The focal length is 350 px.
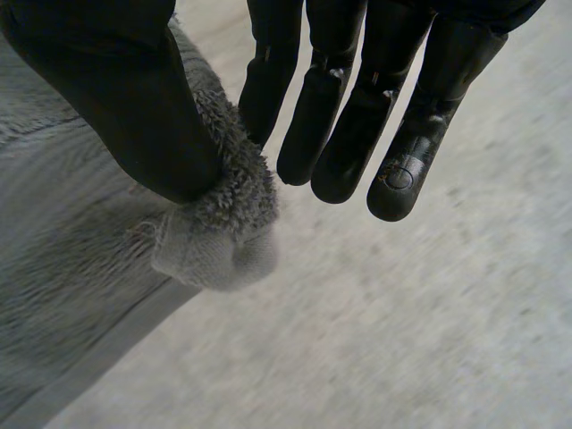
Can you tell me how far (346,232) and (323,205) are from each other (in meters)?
0.06

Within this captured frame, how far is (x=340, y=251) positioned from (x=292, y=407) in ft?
0.83

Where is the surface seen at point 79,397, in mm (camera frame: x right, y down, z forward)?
(-286, 260, 489)

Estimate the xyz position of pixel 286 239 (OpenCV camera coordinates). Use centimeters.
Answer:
(0.6, 4.6, 57.6)

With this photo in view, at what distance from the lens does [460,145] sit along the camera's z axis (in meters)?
0.66

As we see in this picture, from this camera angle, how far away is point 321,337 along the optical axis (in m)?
0.56

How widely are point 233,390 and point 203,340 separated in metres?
0.09

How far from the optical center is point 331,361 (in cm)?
55.9

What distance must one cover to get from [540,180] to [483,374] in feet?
1.25

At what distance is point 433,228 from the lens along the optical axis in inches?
24.49

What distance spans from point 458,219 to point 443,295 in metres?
0.14

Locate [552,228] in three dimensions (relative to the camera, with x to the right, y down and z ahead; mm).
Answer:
(513, 32, 663)

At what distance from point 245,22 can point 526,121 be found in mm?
573

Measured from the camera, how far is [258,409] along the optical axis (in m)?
0.53

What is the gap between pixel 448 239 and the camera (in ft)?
2.04

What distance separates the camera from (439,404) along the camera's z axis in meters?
0.58

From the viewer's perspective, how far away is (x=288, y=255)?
57.3 cm

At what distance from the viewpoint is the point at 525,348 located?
24.26 inches
